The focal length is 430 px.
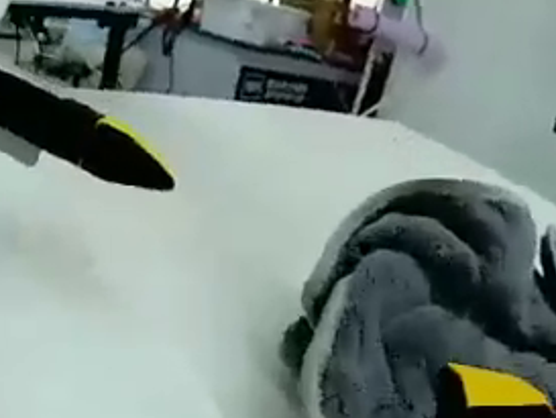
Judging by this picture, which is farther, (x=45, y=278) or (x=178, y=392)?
(x=45, y=278)

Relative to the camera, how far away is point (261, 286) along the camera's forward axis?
0.258 meters

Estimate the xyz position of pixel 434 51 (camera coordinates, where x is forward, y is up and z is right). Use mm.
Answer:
(2474, 946, 1023)

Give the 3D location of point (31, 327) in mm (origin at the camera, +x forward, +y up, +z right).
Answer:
(166, -56, -108)

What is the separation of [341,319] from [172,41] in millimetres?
2653

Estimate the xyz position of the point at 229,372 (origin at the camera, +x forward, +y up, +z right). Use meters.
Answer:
(0.186, -0.074, -0.020)

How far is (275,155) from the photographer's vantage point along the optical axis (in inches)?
20.01

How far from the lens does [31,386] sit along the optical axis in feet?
0.457

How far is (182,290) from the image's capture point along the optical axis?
23.1 centimetres

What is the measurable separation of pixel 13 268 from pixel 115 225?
0.082m

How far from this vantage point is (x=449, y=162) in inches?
31.59

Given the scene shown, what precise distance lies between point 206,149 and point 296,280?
0.756 feet

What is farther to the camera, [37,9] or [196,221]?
[37,9]

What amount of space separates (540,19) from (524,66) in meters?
0.307

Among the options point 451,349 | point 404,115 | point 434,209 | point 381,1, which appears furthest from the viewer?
point 404,115

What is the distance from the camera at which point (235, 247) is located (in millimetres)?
289

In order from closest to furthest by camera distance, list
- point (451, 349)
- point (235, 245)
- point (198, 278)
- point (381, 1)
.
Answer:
1. point (451, 349)
2. point (198, 278)
3. point (235, 245)
4. point (381, 1)

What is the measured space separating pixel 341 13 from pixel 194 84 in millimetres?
1054

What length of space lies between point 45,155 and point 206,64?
2108 mm

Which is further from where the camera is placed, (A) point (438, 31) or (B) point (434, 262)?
(A) point (438, 31)

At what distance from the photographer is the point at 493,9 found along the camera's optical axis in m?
2.179

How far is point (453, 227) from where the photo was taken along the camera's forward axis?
0.187 meters

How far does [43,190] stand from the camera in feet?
0.904
